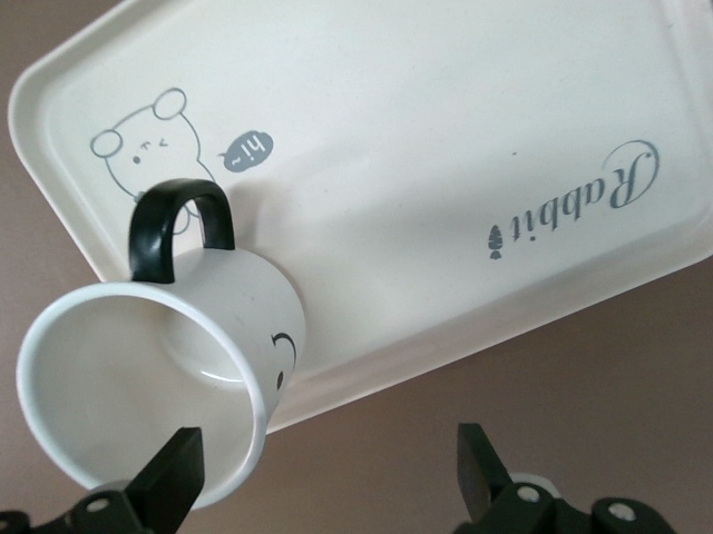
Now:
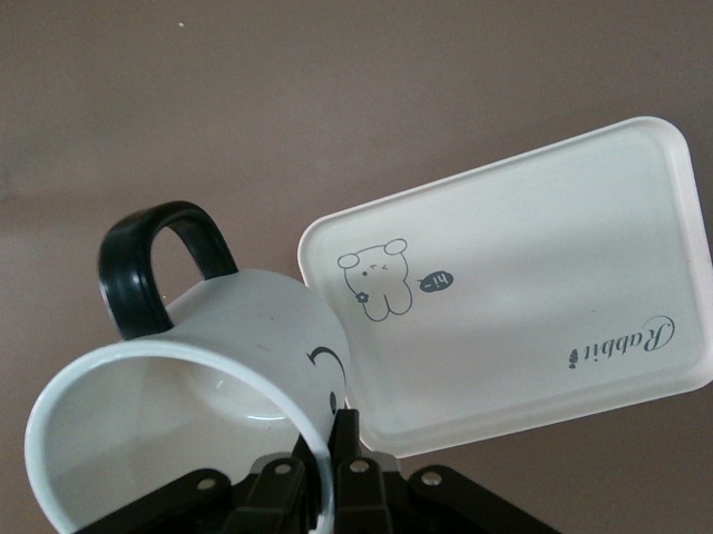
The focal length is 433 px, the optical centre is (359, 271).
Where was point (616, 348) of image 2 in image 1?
[564, 212]
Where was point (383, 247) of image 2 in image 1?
[152, 109]
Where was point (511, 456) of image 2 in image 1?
[428, 410]
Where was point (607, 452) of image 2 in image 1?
[574, 382]
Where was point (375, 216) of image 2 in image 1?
[125, 57]
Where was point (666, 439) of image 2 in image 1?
[665, 349]
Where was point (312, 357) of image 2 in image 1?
moved
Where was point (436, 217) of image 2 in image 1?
[219, 37]
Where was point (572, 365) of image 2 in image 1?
[494, 254]
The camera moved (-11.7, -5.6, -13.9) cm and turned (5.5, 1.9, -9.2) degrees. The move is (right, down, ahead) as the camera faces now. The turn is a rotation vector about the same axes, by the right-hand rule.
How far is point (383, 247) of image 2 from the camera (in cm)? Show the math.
In image 1: (152, 109)
Lens distortion: small
With the camera's turn undone = (152, 109) rotated by (-5.5, -1.9, 9.2) degrees = (167, 122)
Shift in x = 167 - 383 = -216 px
Pixels from centre = 167 - 359 = -192 px
Depth = (focal length * move right - pixels from centre * move ahead) / shift = (433 * (-11.7) - (-192) * (-13.9)) / (-216) = (-5066.1 - 2668.8) / (-216) = -7734.9 / (-216) = 35.8 cm
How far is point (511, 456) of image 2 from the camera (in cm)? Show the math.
In image 1: (428, 410)
Lens distortion: small
With the camera's turn undone = (428, 410) rotated by (-5.5, -1.9, 9.2) degrees = (388, 465)
Shift in x = 388 - 511 = -123 px
Pixels from centre = 388 - 359 = 29 px
Depth = (focal length * move right - pixels from centre * move ahead) / shift = (433 * (-11.7) - 29 * (-13.9)) / (-123) = (-5066.1 - (-403.1)) / (-123) = -4663 / (-123) = 37.9 cm
